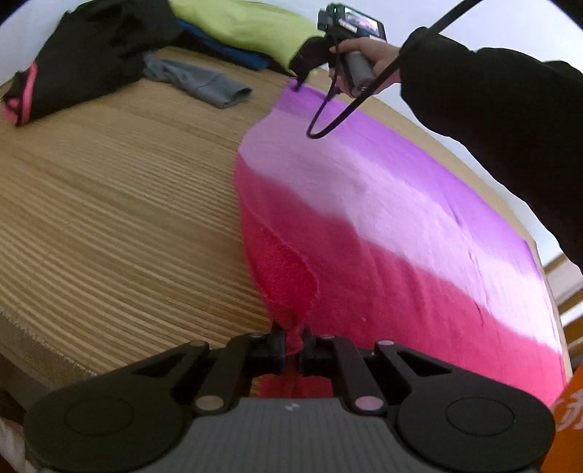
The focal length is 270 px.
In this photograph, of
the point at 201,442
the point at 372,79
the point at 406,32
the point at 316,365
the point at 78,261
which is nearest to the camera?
the point at 201,442

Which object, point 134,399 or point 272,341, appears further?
point 272,341

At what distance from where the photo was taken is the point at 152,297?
0.179 m

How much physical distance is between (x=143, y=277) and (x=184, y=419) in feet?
0.537

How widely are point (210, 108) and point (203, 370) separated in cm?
36.2

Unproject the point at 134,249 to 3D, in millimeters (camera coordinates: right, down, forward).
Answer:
(-127, 3, 193)

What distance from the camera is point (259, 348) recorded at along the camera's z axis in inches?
3.80

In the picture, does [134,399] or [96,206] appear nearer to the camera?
[134,399]

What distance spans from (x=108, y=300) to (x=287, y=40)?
0.566 metres

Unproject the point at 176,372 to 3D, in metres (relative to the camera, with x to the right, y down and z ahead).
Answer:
(-0.033, 0.036, 0.067)

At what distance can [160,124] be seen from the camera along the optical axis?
11.26 inches

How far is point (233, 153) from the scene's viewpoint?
0.304 m

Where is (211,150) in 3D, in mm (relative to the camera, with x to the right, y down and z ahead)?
(-94, -112, 296)

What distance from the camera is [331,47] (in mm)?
324

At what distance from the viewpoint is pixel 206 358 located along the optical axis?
3.29 inches

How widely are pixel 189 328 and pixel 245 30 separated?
21.26 inches

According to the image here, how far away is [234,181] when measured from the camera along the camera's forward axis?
0.908 feet

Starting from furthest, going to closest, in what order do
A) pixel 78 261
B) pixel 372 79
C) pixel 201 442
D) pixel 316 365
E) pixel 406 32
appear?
1. pixel 406 32
2. pixel 372 79
3. pixel 78 261
4. pixel 316 365
5. pixel 201 442

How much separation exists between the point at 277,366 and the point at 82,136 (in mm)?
325

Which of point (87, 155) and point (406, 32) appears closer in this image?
point (87, 155)

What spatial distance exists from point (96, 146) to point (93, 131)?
31mm

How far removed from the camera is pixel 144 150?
256mm

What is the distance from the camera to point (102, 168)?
0.720 ft
